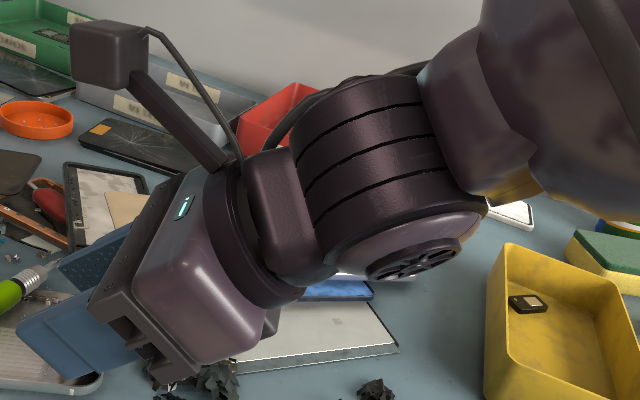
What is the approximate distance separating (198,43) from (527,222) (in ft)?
1.635

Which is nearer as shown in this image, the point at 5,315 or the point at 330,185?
the point at 330,185

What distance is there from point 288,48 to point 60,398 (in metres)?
0.580

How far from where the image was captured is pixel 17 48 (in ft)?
2.205

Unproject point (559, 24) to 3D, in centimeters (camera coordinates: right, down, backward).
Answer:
(6.8, -5.0, -16.4)

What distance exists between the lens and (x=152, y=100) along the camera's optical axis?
243mm

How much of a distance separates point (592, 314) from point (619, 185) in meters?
0.379

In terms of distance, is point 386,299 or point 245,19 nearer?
point 386,299

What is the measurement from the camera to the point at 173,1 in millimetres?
800

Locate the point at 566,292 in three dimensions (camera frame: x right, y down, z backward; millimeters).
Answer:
(216, 81, -509)

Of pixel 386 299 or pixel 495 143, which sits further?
pixel 386 299

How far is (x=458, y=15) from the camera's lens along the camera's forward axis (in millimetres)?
707

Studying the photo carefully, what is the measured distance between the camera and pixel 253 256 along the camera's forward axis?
0.237 meters

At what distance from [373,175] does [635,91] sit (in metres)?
0.088

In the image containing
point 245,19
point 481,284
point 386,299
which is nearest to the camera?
point 386,299

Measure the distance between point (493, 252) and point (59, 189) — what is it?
15.64 inches

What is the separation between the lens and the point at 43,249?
390 millimetres

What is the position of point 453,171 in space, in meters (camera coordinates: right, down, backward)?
(0.048, -0.010, -0.209)

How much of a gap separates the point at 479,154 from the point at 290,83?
625 mm

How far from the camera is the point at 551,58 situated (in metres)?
0.167

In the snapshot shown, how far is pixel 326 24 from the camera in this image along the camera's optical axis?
2.476 ft

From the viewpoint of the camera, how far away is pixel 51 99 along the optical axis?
1.951 ft

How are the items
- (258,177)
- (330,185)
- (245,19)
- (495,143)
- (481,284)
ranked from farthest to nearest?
(245,19) → (481,284) → (258,177) → (330,185) → (495,143)
